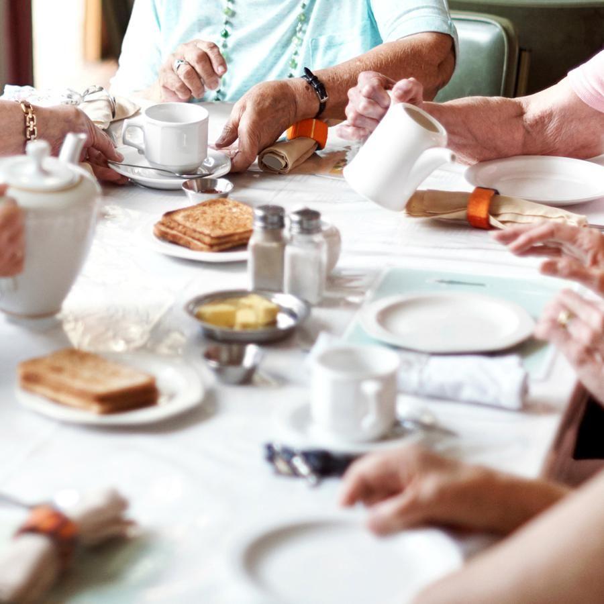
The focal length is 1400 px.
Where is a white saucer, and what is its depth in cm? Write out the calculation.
Pixel: (168, 405)
Endpoints: (23, 405), (201, 382)
Span in pixels = sqrt((201 - 23)^2 + (405 - 382)^2) = 179 px
Real span: about 16.8 cm
Distance from the camera = focal length * real span / span in pixels = 1400 * 16.8 / 179 = 131.4 cm
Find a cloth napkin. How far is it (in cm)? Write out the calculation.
Pixel: (454, 376)
Endpoints: (311, 349), (526, 390)
Span in pixels = sqrt((526 - 311)^2 + (390 - 349)^2) = 219 px
Real span: about 20.9 cm
Distance from the camera = focal length * real span / span in pixels = 1400 * 20.9 / 219 = 133.6 cm
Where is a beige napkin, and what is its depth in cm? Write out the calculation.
Pixel: (496, 209)
Endpoints: (408, 202), (586, 219)
Span in pixels = sqrt((586 - 408)^2 + (219 - 202)^2) = 179 px
Real span: about 23.3 cm
Distance from the camera = focal length * real span / span in pixels = 1400 * 23.3 / 179 = 182.2 cm
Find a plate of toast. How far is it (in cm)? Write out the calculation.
Pixel: (108, 387)
Endpoints: (17, 384), (203, 391)
Span in pixels = sqrt((203 - 17)^2 + (391 - 384)^2) = 186 px
Real span: about 17.4 cm
Distance from the camera = focal length * real span / span in pixels = 1400 * 17.4 / 186 = 131.0 cm
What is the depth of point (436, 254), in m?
1.725
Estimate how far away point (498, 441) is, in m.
1.262
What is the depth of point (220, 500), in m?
1.177
